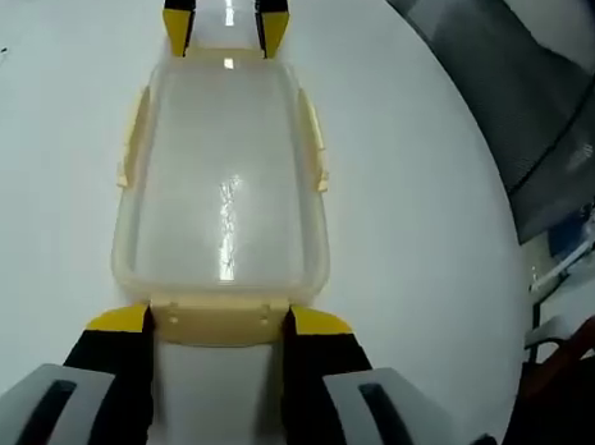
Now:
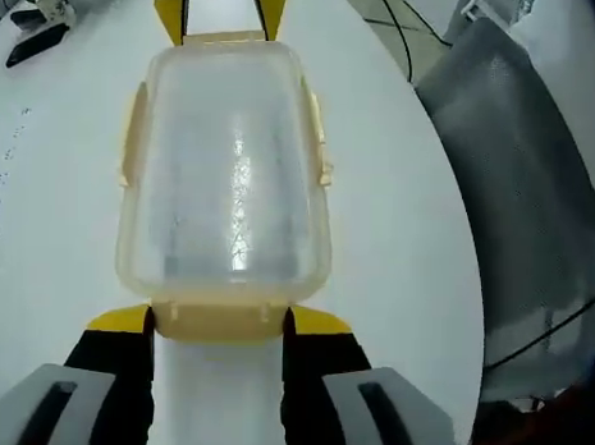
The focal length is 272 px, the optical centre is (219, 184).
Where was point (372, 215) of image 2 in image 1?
[348, 31]
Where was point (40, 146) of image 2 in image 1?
[66, 2]
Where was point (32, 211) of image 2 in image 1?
[49, 30]
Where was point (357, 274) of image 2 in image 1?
[341, 54]
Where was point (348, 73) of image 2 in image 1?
out of view
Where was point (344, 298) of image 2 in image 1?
[333, 63]
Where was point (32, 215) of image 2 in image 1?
[49, 32]
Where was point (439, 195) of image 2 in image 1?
[408, 43]
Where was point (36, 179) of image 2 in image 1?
[59, 16]
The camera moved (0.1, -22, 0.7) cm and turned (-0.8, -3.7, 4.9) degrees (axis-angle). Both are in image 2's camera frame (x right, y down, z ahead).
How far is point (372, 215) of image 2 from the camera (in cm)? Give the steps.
In image 1: (348, 31)
Lens distortion: too large to triangulate
Depth by eye: about 22.9 cm
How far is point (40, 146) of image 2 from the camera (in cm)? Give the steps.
In image 1: (66, 2)
Lens distortion: too large to triangulate
Depth by eye: about 31.2 cm
